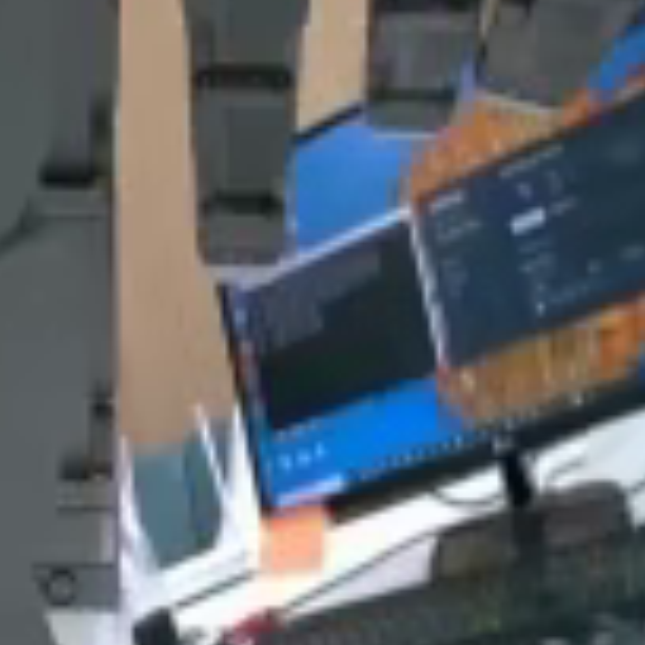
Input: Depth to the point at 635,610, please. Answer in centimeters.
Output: 69.3 centimeters
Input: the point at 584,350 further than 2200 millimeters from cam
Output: no
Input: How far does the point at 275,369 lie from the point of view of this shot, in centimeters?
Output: 101.0 centimeters
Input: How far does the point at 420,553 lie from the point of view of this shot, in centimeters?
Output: 103.3 centimeters
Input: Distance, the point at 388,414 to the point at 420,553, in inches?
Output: 5.9 inches
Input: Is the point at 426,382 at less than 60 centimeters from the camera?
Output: no
